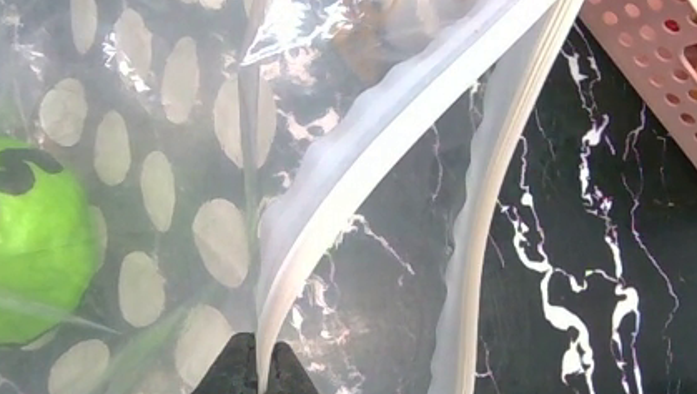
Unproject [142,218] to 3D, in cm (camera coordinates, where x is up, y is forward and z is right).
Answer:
(-0.8, 26.4, -7.8)

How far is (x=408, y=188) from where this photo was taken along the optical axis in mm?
381

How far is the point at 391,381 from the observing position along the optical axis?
378 mm

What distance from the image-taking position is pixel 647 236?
0.44m

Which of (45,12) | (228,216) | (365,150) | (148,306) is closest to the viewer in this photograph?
(365,150)

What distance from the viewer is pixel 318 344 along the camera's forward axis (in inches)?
14.40

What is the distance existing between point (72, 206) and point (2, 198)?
0.03 metres

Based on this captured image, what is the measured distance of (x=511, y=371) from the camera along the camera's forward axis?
402mm

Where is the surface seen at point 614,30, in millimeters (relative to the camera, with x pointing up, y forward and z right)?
(87, 409, 140)

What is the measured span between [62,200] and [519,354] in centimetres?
26.2

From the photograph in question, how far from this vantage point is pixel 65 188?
10.42 inches

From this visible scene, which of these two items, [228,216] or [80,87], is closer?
[228,216]

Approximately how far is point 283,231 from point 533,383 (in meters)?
0.33

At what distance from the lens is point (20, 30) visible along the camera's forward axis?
28.8 cm

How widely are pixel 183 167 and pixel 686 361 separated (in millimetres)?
349

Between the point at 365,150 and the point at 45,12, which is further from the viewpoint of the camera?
the point at 45,12

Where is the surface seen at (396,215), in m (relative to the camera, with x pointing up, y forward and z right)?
(-0.010, 0.380, 0.024)

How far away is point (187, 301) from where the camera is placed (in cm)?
24.9

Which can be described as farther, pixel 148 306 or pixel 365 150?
pixel 148 306

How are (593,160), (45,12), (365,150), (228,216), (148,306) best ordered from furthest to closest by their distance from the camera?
(593,160), (45,12), (148,306), (228,216), (365,150)

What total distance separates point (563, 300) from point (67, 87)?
0.946ft

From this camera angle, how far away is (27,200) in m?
0.25

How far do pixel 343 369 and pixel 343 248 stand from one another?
0.06 m
